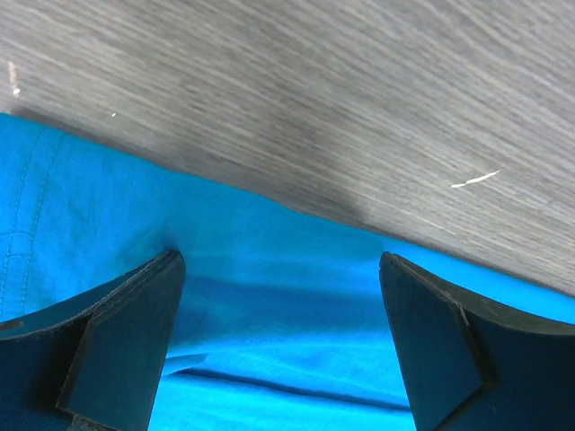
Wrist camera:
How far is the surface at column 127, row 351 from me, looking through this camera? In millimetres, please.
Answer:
~96 millimetres
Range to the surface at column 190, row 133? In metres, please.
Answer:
~0.134 metres
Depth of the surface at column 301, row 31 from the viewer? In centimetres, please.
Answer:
~12.7 centimetres
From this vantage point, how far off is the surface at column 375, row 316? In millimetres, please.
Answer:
~173 millimetres
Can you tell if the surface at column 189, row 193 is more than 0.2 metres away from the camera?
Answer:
no
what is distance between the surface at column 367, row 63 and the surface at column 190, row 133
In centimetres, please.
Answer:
~7.3 centimetres
